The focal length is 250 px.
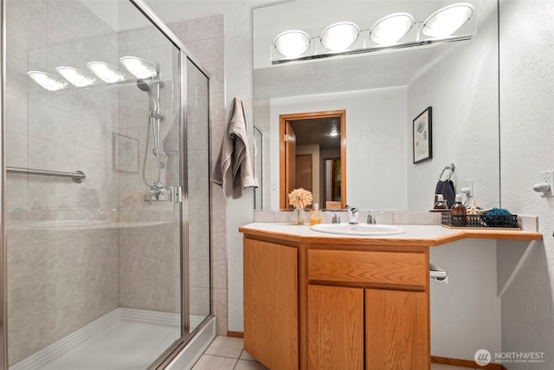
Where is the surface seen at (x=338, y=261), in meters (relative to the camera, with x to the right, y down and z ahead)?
(0.28, 0.34, 1.13)

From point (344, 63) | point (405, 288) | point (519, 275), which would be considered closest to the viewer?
point (405, 288)

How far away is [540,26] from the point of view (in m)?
1.15

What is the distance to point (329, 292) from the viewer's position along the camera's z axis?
114 cm

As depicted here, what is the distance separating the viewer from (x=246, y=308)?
4.70 feet

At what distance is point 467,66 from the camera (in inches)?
59.2

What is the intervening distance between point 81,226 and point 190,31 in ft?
5.00

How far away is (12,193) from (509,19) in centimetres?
238

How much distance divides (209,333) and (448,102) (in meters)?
2.14

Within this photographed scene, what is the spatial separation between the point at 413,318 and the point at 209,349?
1271 mm

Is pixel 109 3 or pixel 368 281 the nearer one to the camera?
pixel 368 281

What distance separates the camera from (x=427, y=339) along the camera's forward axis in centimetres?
107

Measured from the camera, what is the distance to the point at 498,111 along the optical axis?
1.43m

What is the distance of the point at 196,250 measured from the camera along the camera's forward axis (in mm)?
1688

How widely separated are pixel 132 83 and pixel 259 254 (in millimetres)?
1131

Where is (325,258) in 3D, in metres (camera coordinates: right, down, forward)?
(0.22, 0.34, 1.15)

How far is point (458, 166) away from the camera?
1.51 m

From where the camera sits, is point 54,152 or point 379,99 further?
point 379,99

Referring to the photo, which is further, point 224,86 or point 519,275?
point 224,86

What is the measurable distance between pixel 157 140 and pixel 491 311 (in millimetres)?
2145

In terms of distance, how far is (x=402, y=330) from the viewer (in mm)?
1076

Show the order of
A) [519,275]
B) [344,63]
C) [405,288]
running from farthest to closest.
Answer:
[344,63]
[519,275]
[405,288]

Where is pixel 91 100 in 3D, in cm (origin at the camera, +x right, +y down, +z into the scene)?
(-92, -42, 124)
